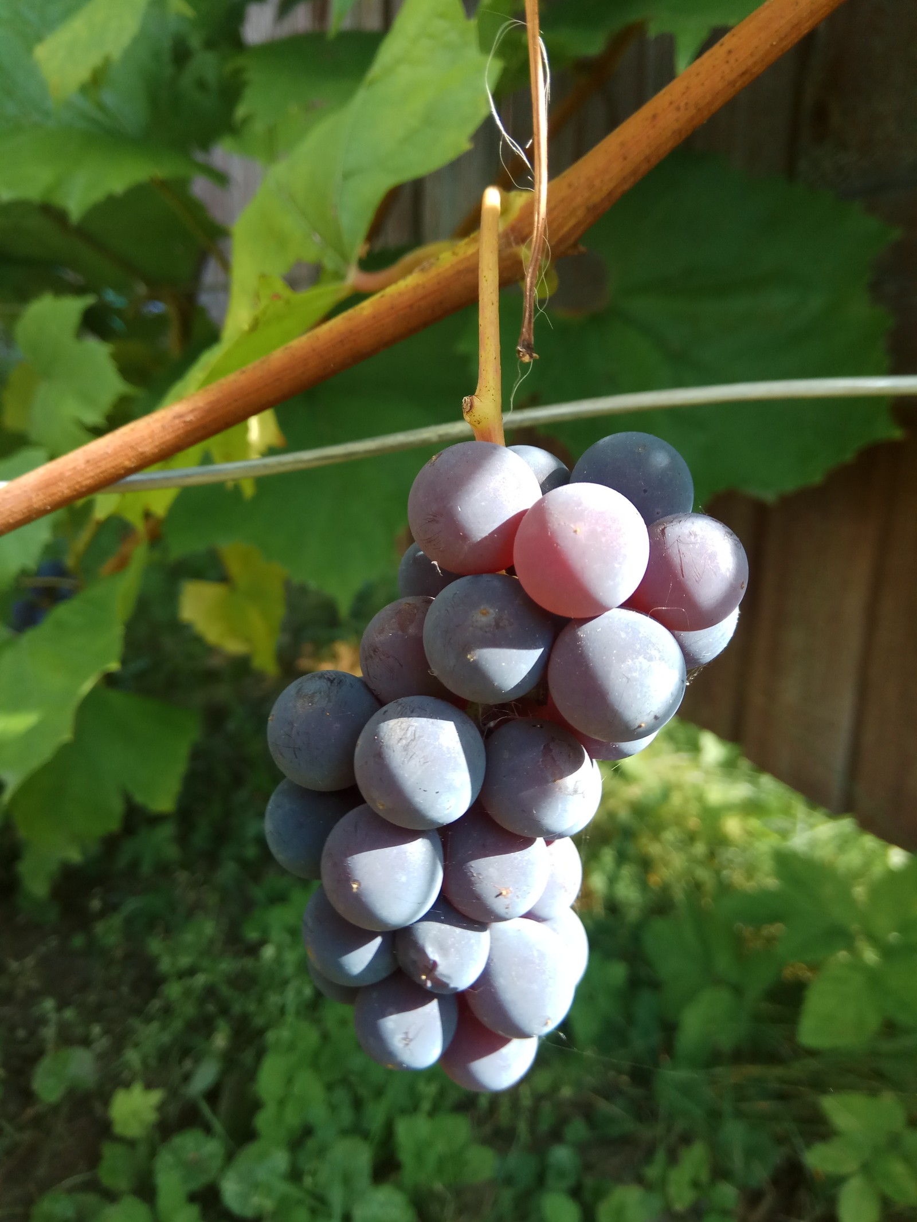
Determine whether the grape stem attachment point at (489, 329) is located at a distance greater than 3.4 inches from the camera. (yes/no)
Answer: Yes.
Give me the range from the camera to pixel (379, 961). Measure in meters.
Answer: Approx. 0.154 meters.
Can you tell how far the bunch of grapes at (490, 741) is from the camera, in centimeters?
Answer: Approx. 13.9 centimeters.
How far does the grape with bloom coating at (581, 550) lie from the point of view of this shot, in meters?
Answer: Approx. 0.116 meters.
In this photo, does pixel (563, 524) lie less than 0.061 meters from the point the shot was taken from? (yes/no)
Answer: No.
